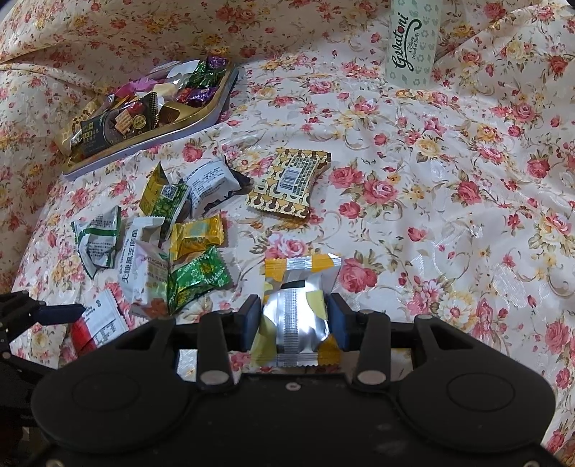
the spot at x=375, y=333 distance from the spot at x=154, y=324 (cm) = 7.3
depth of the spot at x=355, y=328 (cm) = 9.4
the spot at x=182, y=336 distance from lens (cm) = 8.3
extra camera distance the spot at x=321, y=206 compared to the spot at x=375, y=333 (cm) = 13.4
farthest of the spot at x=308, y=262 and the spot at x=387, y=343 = spot at x=308, y=262
